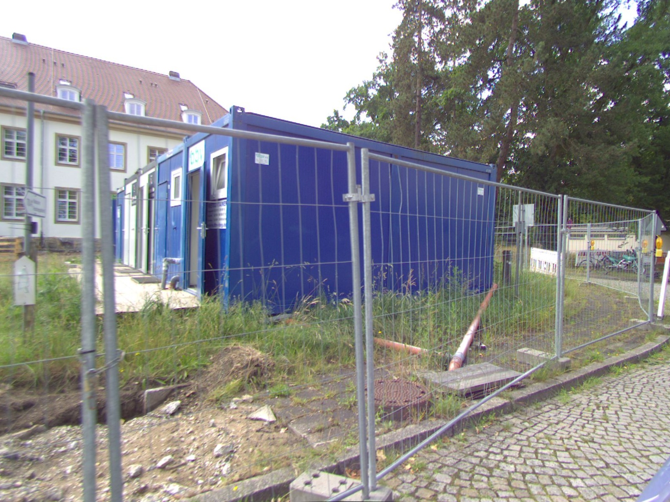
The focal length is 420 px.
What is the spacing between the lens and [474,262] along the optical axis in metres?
8.75

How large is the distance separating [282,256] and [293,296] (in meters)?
0.61

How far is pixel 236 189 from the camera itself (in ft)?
19.1

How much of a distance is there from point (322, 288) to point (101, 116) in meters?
5.00

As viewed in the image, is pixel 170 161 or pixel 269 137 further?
pixel 170 161

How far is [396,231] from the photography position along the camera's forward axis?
293 inches

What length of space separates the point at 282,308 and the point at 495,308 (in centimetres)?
336

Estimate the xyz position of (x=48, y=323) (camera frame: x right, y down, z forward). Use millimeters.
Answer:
(-3214, 778, 4825)

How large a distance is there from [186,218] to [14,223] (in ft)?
95.5

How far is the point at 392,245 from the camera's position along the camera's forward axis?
7401mm

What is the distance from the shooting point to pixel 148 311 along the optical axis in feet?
16.3

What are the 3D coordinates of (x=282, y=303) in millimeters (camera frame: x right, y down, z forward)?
(-783, 745, 6238)

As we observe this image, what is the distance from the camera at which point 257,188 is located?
5.94 meters

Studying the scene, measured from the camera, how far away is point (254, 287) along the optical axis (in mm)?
5862

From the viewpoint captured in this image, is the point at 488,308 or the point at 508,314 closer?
the point at 488,308

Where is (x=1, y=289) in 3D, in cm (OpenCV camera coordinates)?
(-481, 53, 624)

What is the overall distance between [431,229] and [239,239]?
388 cm

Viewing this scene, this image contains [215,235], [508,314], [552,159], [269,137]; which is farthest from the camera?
[552,159]

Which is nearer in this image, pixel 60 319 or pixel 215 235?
pixel 60 319

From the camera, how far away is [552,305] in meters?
7.58

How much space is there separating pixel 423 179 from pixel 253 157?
3412 millimetres

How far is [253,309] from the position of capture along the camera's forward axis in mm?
5990

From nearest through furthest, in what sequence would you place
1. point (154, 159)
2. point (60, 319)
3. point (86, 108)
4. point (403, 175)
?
point (86, 108), point (60, 319), point (403, 175), point (154, 159)
